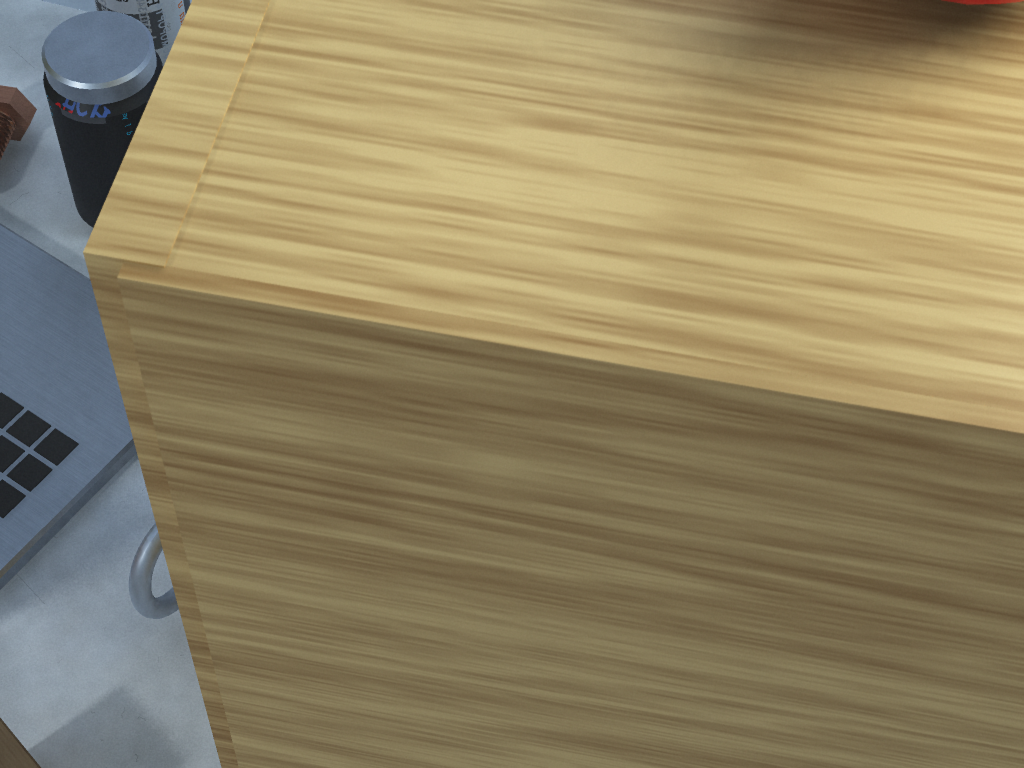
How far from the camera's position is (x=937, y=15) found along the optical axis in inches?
12.71

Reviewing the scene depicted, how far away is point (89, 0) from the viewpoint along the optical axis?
2424 millimetres

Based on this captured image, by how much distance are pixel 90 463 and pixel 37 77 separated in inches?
11.46

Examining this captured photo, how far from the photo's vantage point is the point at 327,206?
0.292 meters

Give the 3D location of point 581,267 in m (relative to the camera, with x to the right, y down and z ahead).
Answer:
(0.011, -0.019, 0.286)

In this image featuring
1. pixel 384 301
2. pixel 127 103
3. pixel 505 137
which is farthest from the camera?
pixel 127 103

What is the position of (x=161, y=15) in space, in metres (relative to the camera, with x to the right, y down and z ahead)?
(-0.196, -0.206, 0.981)

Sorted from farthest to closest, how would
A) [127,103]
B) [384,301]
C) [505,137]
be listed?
[127,103] → [505,137] → [384,301]

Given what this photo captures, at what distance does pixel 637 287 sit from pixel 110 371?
2.209 feet

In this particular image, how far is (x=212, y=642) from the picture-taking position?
0.387m

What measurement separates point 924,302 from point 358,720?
0.604ft

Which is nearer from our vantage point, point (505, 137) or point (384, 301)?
point (384, 301)

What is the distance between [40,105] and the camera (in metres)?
1.041

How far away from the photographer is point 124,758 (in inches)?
31.74

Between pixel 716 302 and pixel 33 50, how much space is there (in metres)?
0.870

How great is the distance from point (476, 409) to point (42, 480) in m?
0.629

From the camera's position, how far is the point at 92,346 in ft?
3.036

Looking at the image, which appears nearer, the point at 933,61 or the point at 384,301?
the point at 384,301

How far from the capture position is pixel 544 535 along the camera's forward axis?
32.2 centimetres

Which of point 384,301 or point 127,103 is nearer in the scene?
point 384,301

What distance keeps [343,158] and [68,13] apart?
84.7 cm

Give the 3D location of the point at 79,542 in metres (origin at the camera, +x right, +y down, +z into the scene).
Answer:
(-0.215, 0.079, 0.871)

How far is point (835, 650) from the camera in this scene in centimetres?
33.6
